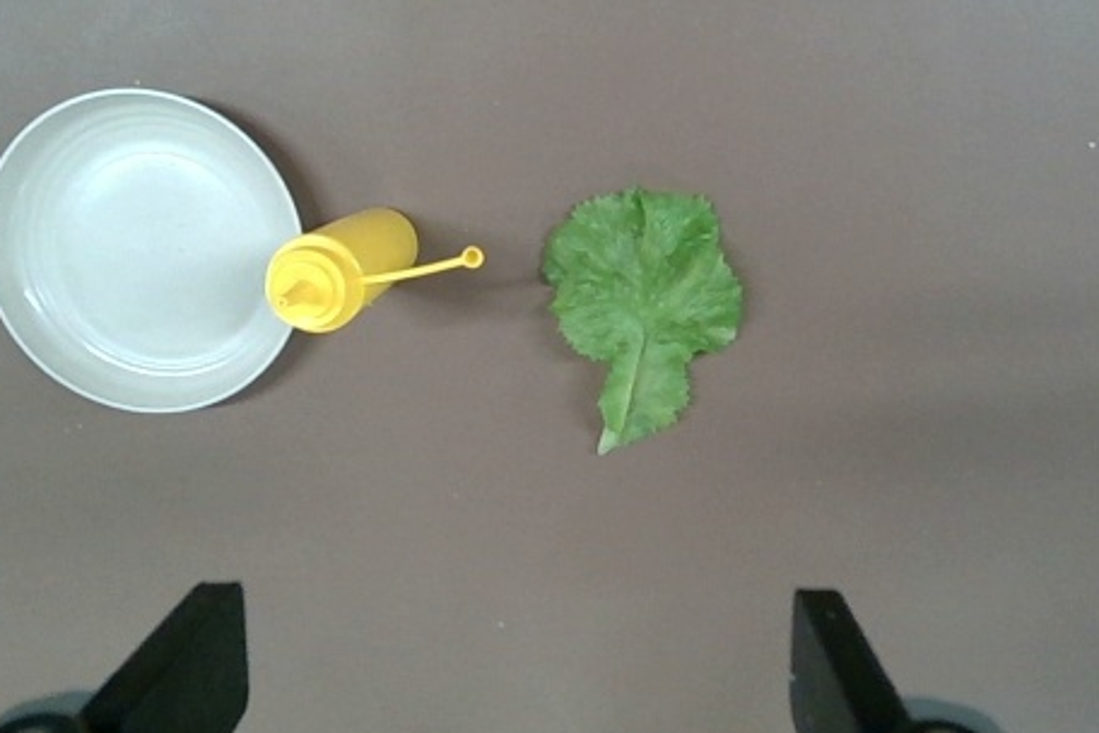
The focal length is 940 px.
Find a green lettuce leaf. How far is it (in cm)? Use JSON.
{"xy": [649, 292], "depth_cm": 57.0}
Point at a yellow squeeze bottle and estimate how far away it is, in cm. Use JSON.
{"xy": [333, 268], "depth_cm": 42.7}
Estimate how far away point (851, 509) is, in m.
0.610
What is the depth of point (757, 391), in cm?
59.7
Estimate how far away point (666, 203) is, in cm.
56.8
